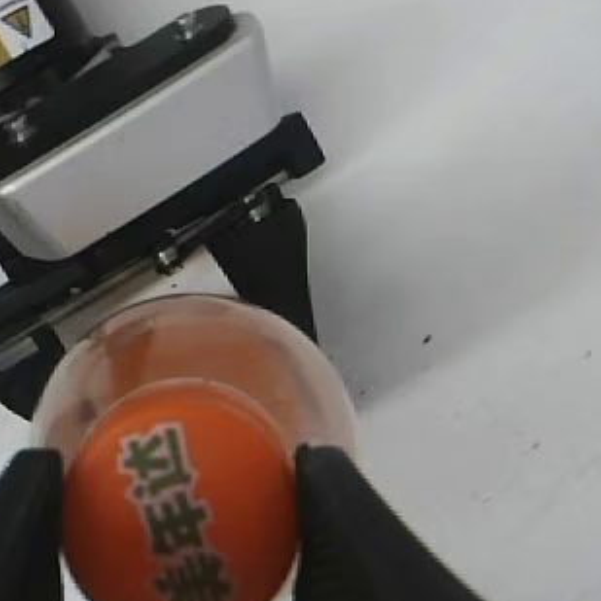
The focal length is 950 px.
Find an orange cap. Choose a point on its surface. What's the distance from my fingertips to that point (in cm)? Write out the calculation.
Where the fingertips would meet: pixel (181, 530), depth: about 12.1 cm
Orange cap: pixel (179, 483), depth: about 10.7 cm
Forward = object depth - fingertip depth = 10.7 - 12.1 = -1.4 cm
Right of the fingertips: about 0.0 cm
Down from the fingertips: about -0.8 cm
Distance = sqrt(forward^2 + right^2 + down^2) = sqrt((-1.4)^2 + 0.0^2 + (-0.8)^2) = 1.6 cm
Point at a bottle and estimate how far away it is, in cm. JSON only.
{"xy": [179, 413], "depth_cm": 10.9}
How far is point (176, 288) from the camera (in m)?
0.349
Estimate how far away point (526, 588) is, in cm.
34.1
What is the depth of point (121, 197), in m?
0.208
